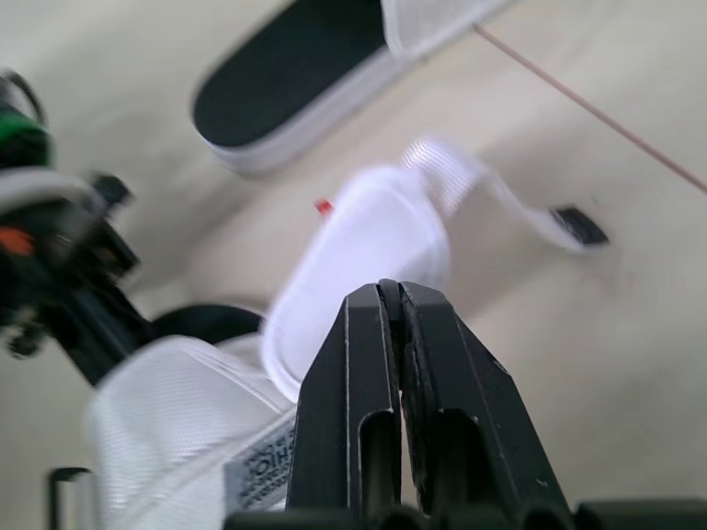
the surface at (603, 207) depth estimate - 18.1 cm.
the surface at (382, 385) camera depth - 6.4 cm.
distance from the surface at (398, 236) to the surface at (500, 78) - 15.1 cm.
viewer distance to the surface at (589, 251) - 17.6 cm.
range to the surface at (398, 236) - 11.9 cm.
depth reading for the surface at (415, 257) - 11.6 cm.
lens-to-surface at (640, 158) distance - 18.5 cm.
